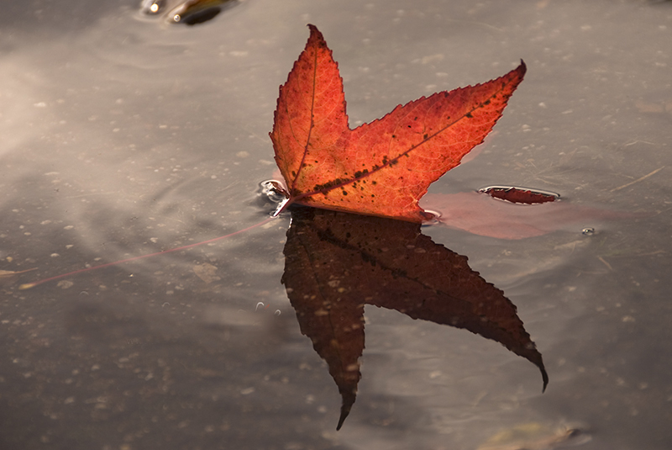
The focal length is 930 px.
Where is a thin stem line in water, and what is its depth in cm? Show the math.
Location: (142, 256)
Opposite edges: (18, 287), (273, 219)
Span in pixels = √((273 - 18)² + (287 - 219)²) = 264 px
Real span ≈ 7.2 cm
Distance = focal length × real span / span in pixels = 930 × 7.2 / 264 = 25.4 cm
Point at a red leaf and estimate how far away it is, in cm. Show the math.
Location: (379, 144)
Opposite edges: (273, 144), (492, 126)
Span in pixels = √((492 - 273)² + (144 - 126)²) = 220 px
Real span ≈ 5.8 cm
Distance = focal length × real span / span in pixels = 930 × 5.8 / 220 = 24.5 cm
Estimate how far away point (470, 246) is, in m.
0.26
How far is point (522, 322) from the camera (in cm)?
23.4
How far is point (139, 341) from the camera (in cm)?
23.8
